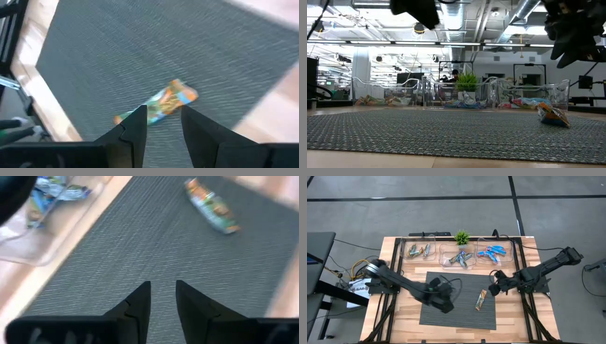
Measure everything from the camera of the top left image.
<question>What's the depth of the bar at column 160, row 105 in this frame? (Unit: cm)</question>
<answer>22.2cm</answer>
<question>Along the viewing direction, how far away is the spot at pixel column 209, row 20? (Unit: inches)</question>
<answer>8.1in</answer>
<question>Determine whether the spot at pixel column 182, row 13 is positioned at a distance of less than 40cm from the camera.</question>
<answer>yes</answer>
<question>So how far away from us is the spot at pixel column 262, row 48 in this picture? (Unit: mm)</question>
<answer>174mm</answer>
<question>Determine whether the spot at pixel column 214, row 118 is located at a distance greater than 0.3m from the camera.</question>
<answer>no</answer>
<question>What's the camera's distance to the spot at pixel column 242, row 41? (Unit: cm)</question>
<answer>18.5cm</answer>
